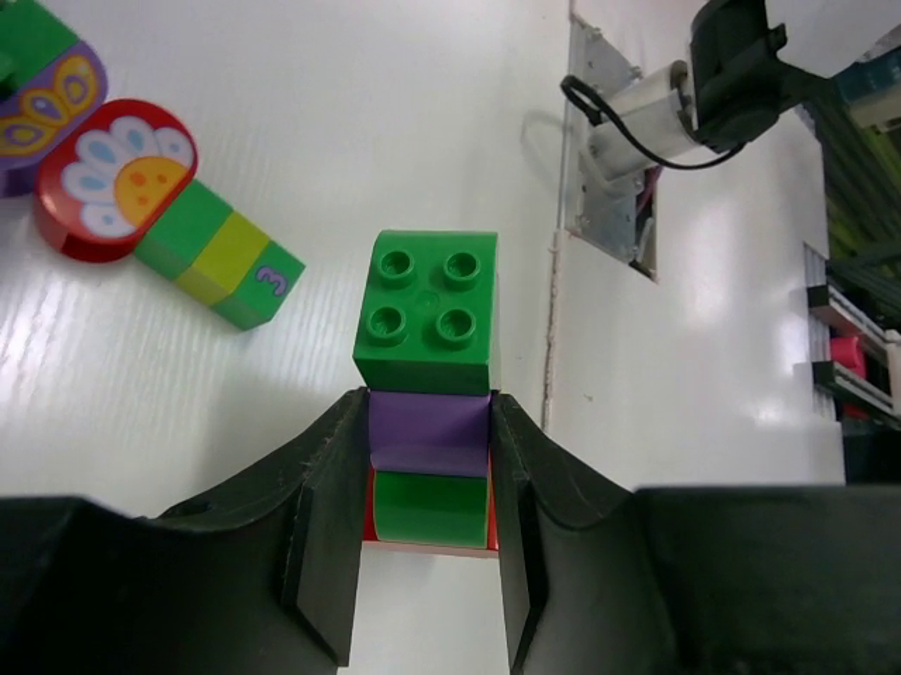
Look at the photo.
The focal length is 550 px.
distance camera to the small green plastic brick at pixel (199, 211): 9 in
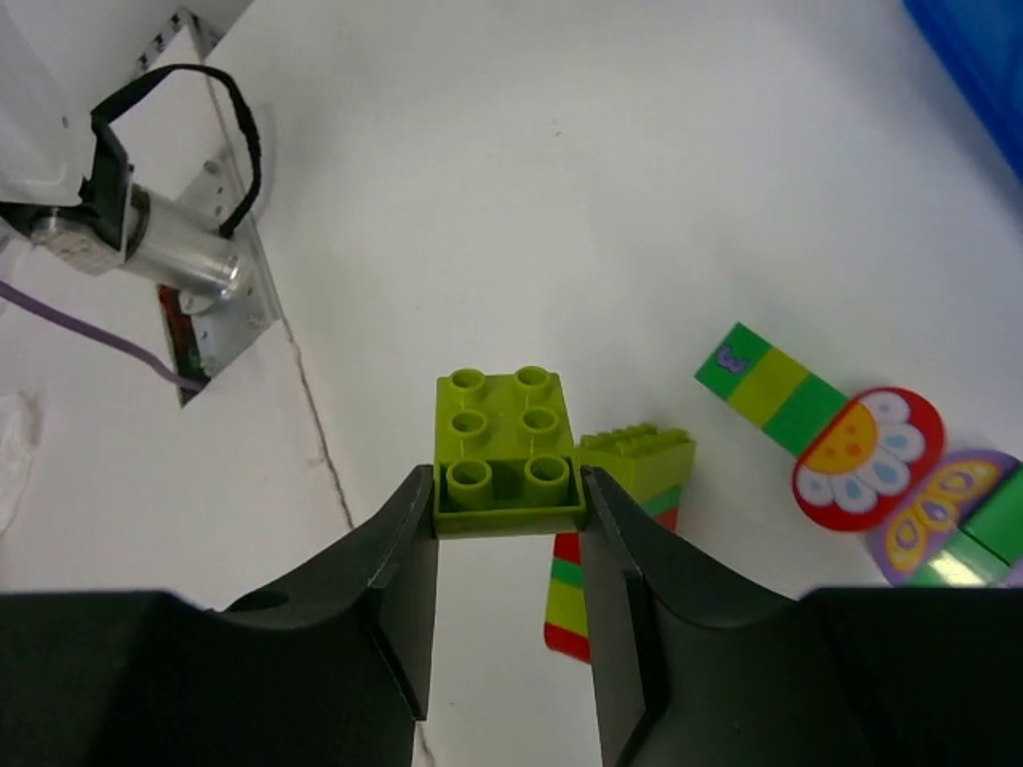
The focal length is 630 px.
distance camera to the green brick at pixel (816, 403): 10 in
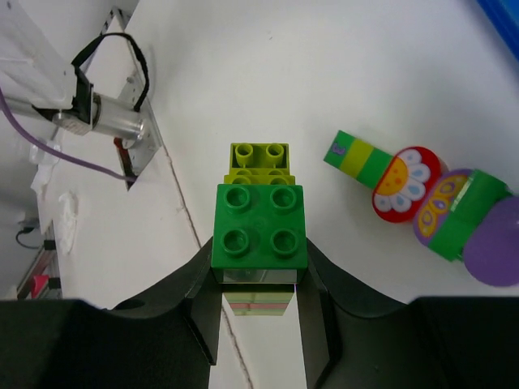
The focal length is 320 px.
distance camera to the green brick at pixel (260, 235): 4 in
